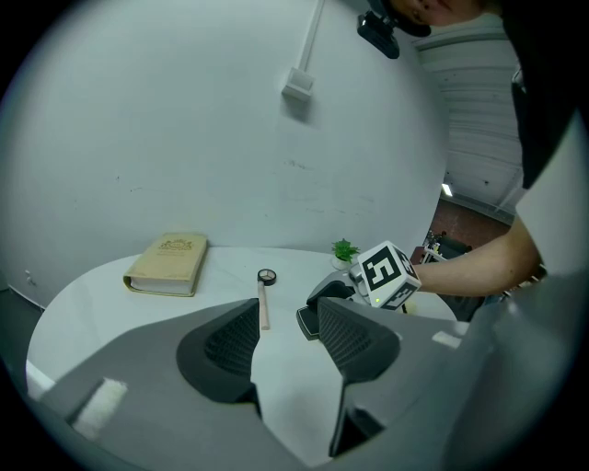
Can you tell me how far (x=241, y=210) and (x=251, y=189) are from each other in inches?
2.92

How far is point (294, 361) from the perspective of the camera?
0.580 feet

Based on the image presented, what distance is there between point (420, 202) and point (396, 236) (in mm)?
432

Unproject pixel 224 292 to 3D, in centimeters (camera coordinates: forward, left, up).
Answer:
(28.3, 15.4, -13.3)

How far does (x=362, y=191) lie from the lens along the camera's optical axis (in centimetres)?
60.7

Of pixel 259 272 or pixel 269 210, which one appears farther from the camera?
pixel 269 210

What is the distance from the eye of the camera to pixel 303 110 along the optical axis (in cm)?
37.3

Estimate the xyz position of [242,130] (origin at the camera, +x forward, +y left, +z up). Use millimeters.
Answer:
(340, 146, 307)

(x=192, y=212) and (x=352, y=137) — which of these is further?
(x=352, y=137)

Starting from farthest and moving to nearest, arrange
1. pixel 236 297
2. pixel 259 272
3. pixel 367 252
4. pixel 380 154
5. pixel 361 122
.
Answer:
1. pixel 380 154
2. pixel 361 122
3. pixel 259 272
4. pixel 236 297
5. pixel 367 252

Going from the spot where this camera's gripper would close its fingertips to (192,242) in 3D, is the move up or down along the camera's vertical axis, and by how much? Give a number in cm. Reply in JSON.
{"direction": "up", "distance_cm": 2.8}

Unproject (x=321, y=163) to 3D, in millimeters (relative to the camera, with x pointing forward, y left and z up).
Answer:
(477, -110, 263)

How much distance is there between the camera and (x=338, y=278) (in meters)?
0.263

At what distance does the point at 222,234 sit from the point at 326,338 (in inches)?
17.65

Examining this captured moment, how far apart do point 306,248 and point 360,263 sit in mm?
393

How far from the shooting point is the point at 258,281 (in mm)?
343

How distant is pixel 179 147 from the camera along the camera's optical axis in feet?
0.949

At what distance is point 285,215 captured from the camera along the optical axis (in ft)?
1.659

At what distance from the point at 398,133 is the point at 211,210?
100.5 centimetres

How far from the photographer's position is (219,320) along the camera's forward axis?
60 millimetres

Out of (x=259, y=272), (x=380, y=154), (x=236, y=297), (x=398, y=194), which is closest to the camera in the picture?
(x=236, y=297)

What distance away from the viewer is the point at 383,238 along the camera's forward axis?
84.7 centimetres

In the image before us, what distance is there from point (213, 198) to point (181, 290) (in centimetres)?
27.8

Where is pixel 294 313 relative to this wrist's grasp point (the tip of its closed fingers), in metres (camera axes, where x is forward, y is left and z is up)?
(0.164, 0.002, -0.118)

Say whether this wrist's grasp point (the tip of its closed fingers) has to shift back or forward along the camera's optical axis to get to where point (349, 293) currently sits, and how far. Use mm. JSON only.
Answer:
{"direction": "forward", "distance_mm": 126}

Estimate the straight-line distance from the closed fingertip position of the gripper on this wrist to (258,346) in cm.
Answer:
16.9

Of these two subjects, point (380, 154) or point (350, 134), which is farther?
point (380, 154)
